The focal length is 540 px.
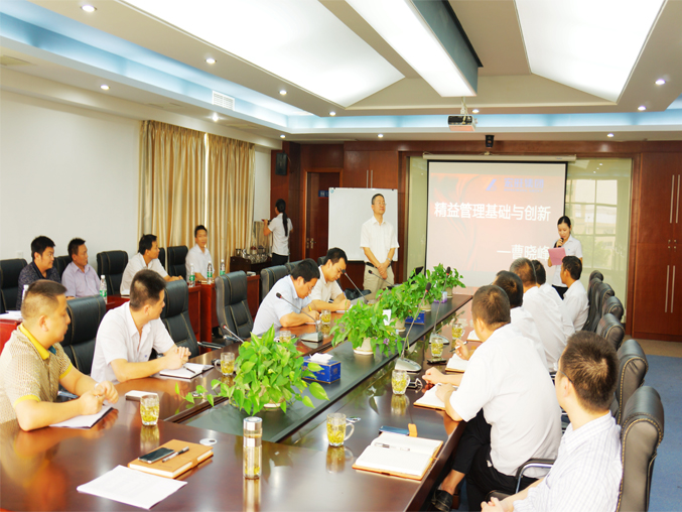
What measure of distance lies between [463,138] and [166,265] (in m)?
4.75

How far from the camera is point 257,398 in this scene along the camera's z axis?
6.41 feet

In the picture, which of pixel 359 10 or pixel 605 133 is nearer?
pixel 359 10

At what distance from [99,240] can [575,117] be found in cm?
621

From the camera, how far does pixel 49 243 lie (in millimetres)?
4921

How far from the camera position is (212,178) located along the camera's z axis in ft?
25.9

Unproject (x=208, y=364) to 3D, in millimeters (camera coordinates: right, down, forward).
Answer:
(-717, 584, 2905)

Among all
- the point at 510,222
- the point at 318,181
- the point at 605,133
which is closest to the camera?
the point at 605,133

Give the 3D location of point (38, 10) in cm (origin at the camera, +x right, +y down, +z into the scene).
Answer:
(-236, -191, 421)

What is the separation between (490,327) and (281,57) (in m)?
3.45

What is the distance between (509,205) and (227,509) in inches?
304

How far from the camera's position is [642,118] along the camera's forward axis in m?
6.83

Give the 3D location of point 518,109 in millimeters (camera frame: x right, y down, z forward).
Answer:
(2044, -1690, 6205)

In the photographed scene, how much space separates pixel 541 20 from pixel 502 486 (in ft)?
11.1

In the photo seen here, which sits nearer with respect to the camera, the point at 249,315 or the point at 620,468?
the point at 620,468

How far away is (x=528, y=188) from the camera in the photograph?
8333mm

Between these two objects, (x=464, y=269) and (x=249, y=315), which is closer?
(x=249, y=315)

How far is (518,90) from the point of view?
19.6 feet

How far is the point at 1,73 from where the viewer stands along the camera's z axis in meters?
4.81

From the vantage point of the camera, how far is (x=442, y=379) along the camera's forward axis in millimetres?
2632

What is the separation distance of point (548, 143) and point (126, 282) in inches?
245

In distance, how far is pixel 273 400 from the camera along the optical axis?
199 cm

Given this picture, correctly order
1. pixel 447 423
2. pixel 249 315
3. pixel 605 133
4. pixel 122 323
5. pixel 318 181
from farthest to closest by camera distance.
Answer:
pixel 318 181 → pixel 605 133 → pixel 249 315 → pixel 122 323 → pixel 447 423
